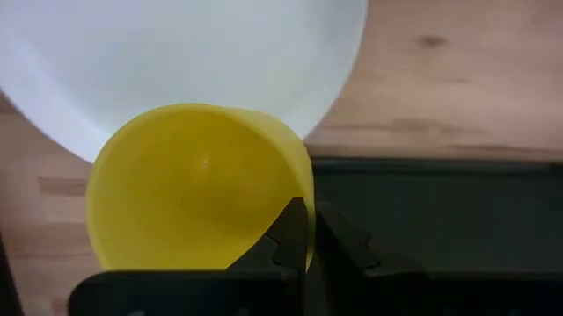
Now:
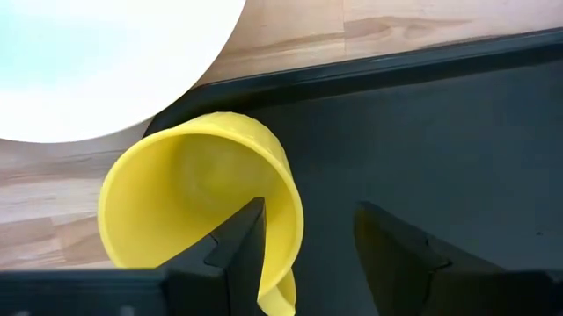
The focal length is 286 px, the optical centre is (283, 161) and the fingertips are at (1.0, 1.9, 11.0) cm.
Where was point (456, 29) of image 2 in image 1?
[474, 137]
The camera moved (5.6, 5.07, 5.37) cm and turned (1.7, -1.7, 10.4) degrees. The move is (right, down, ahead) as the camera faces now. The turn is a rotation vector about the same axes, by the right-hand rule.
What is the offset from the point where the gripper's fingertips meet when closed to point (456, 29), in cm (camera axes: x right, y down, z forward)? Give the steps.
Match in image 1: (474, 137)
Lens distortion: small
Without the rotation = (474, 137) rotated by (-1.7, 1.7, -10.4) degrees = (479, 110)
Parallax in y = 110 − 29 = 81 px
Pixels from centre = 110 − 161 = -51 px
Depth = (focal length × move down − pixels from centre × move ahead) / parallax = (286 × 5.07 − (-51) × 5.37) / 81 = (1450.02 − (-273.87)) / 81 = 1723.89 / 81 = 21.3 cm
Right of the camera ≈ 13.1 cm
Down from the camera ≈ -9.9 cm
Offset = (right, down, depth) − fingertips = (13.1, -9.9, 21.3) − (1.0, 1.9, 11.0) = (12.1, -11.8, 10.3) cm
Would closing now pinch that exact spot? no
